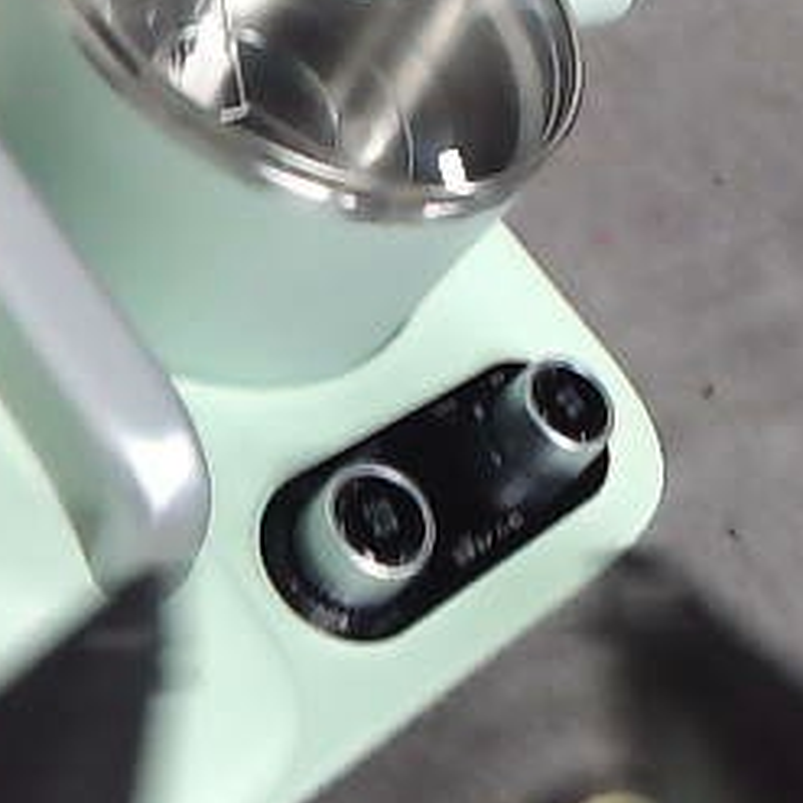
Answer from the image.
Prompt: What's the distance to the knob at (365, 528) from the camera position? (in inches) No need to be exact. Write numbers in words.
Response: Fifteen inches

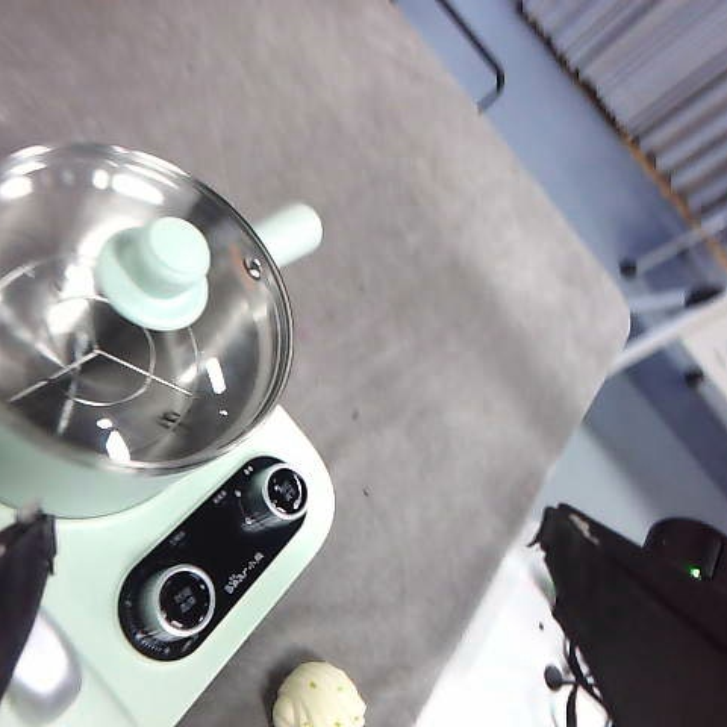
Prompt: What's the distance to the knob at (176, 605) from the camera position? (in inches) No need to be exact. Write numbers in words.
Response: Thirteen inches

